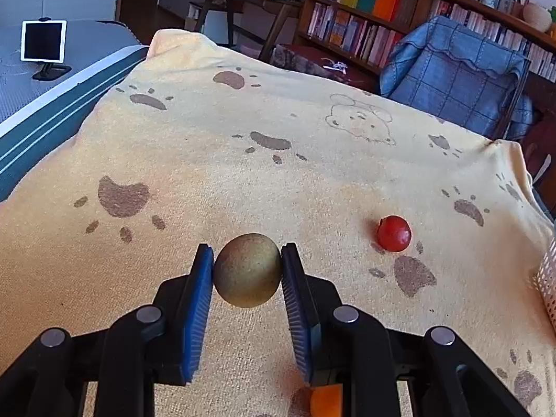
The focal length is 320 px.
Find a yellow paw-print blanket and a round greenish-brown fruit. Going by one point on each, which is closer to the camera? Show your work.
Yellow paw-print blanket: pixel (250, 150), depth ≈ 30.1 cm
Round greenish-brown fruit: pixel (247, 271), depth ≈ 11.3 cm
Depths: 11.3 < 30.1
Closer: round greenish-brown fruit
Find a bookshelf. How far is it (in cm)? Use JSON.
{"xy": [407, 3], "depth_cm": 134.6}
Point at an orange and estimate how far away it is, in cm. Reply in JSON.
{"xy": [327, 407], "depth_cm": 12.0}
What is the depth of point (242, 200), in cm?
25.4
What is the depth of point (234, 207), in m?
0.25
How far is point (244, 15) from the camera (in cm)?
285.3
